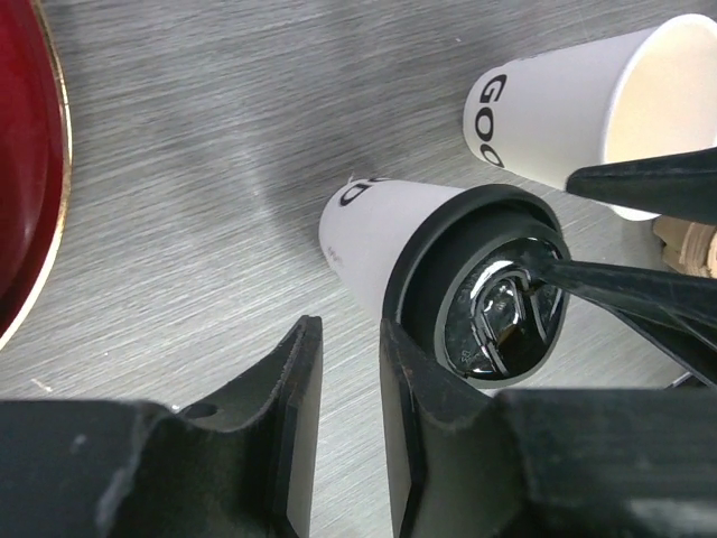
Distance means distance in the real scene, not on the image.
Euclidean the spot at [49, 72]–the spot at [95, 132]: 3.3 cm
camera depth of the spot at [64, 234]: 20.3 cm
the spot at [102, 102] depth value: 19.2 cm
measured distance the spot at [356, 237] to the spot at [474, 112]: 12.3 cm
